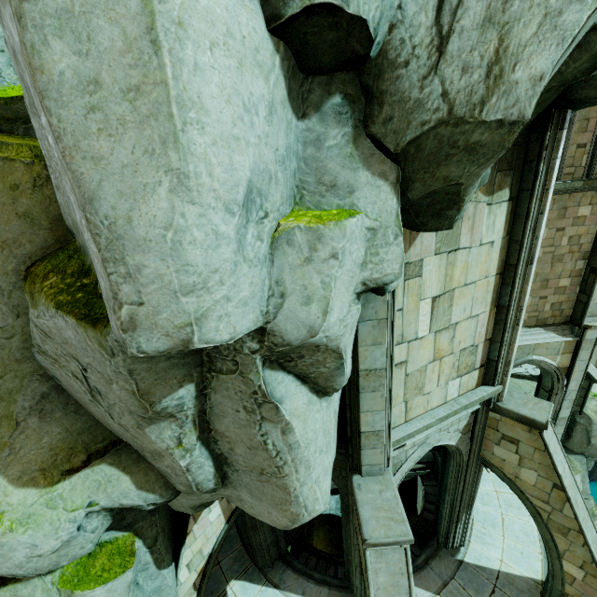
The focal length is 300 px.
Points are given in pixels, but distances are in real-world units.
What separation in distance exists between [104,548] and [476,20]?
354 inches

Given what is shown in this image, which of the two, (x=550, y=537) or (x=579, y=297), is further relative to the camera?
(x=579, y=297)

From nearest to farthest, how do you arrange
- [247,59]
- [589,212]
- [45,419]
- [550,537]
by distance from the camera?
1. [247,59]
2. [45,419]
3. [550,537]
4. [589,212]

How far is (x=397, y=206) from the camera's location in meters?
3.20

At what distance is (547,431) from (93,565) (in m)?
9.99

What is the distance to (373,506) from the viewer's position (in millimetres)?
5668

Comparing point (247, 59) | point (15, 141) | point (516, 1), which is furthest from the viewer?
point (15, 141)

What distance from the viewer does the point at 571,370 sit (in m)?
11.6

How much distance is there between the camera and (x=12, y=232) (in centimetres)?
402

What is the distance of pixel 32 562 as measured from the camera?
13.5 feet

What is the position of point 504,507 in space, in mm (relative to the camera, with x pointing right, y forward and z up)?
(7806, 11328, -7947)

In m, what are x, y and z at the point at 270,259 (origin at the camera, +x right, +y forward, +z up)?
(-0.25, 2.72, 0.35)

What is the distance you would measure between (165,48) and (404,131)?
2.02 meters

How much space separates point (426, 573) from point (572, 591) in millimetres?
3794

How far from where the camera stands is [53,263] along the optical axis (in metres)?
3.72

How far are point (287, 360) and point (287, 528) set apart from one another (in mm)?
3026

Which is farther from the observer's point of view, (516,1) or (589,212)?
(589,212)

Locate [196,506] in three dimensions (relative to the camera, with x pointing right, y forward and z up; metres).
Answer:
(-1.89, 5.53, -3.86)

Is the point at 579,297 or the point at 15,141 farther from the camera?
the point at 579,297

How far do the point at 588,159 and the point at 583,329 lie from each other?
5.91 m

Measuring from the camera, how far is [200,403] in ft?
12.2

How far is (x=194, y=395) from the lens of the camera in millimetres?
3574

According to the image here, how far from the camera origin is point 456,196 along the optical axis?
374 cm
